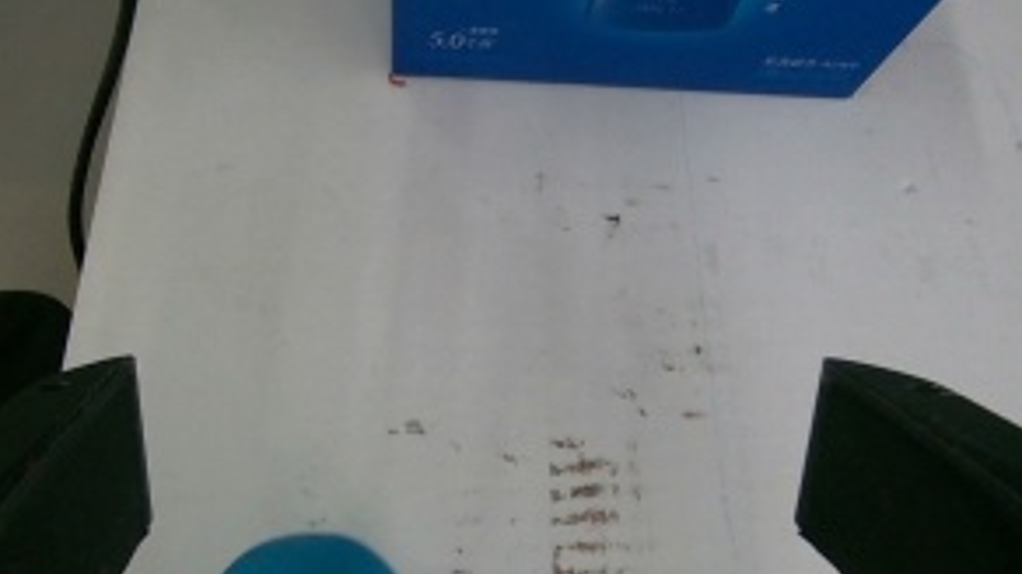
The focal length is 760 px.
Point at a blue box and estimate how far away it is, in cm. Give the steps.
Position in the image: (694, 12)
Edge pixels: (393, 14), (925, 14)
Apparent size = 925 - 393 = 532 px
True size ≈ 24.4 cm
Depth = focal length · true size / apparent size = 760 · 24.4 / 532 = 34.9 cm
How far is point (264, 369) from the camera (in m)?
0.349
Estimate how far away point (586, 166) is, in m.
0.387
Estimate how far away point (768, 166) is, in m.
0.388
